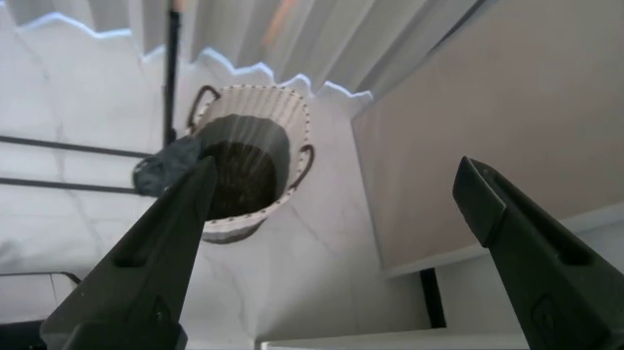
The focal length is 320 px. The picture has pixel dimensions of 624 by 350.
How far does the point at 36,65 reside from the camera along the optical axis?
1.145 meters

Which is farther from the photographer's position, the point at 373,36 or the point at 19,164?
the point at 373,36

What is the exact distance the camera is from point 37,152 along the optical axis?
1.040m

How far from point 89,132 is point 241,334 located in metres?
0.887

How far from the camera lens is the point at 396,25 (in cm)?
135.7

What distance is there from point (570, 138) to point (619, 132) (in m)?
0.097

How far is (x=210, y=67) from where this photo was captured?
144.7cm

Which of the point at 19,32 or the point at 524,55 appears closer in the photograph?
the point at 524,55

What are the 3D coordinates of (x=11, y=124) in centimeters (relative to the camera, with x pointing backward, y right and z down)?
(-104.1, -99.0, -16.8)

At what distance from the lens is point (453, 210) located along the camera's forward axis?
1103 mm

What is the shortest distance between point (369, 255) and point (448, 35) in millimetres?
1042

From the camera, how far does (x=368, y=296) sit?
4.290ft

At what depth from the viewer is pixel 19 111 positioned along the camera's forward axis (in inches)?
41.97

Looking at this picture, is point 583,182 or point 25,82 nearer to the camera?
point 583,182

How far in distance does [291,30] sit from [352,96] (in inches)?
20.18

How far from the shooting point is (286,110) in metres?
1.045

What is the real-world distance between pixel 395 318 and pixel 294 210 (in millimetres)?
615

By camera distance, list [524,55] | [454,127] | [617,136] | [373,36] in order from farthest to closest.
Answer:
[373,36] → [454,127] → [524,55] → [617,136]

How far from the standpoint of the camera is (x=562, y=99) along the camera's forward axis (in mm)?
874

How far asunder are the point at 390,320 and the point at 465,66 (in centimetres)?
102.8

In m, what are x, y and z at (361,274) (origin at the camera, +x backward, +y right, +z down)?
(-1.333, 0.207, 0.416)

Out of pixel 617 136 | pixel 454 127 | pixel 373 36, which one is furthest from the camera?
pixel 373 36

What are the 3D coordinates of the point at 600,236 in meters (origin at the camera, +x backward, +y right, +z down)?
(-0.808, 0.739, 0.159)
